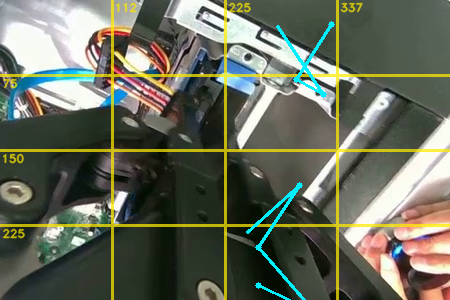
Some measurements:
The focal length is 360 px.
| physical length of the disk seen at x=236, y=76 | 1.7 cm |
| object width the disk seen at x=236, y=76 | 1.0 cm |
